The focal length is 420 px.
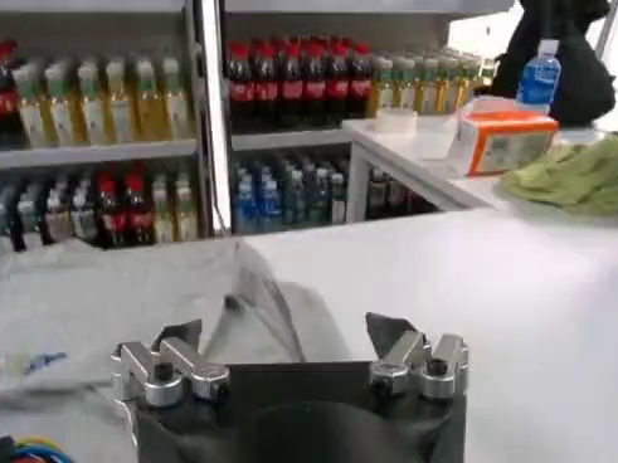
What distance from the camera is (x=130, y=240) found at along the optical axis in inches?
47.09

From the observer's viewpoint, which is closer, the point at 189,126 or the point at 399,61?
the point at 189,126

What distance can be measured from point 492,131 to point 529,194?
0.13 m

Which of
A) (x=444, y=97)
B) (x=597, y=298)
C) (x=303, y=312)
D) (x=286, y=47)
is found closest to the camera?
(x=303, y=312)

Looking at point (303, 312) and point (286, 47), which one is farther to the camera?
point (286, 47)

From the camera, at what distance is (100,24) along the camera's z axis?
1249 mm

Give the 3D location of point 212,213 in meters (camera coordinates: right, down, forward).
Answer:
(-0.271, -0.050, 1.143)

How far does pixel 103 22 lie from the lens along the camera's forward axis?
4.098 feet

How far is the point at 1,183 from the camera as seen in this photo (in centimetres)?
119.7

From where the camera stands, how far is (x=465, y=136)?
2.441 feet

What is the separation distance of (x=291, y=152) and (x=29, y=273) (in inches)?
43.96

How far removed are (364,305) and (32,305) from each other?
0.30 meters

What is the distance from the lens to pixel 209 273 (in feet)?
1.37

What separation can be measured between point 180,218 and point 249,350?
97.1 centimetres

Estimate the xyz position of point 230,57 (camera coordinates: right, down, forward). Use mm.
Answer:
(-214, -474, 1127)

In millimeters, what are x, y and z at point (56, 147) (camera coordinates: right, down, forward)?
(-661, -219, 1037)

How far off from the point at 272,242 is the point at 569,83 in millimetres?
962

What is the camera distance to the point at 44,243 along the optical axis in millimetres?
1131

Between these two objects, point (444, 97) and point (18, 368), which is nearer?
point (18, 368)

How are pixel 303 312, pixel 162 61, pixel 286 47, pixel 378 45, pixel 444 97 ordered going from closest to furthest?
pixel 303 312 < pixel 162 61 < pixel 286 47 < pixel 444 97 < pixel 378 45

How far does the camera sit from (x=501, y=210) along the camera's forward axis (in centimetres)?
60.4

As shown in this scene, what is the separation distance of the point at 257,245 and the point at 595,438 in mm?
335

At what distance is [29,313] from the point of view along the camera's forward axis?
34.5 centimetres
